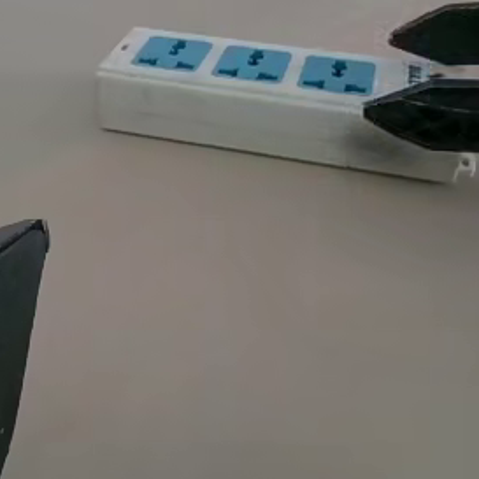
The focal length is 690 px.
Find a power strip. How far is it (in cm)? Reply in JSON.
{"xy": [272, 100], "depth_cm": 30.1}
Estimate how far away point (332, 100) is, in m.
0.29
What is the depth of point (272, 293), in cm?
26.5
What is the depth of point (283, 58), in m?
0.32
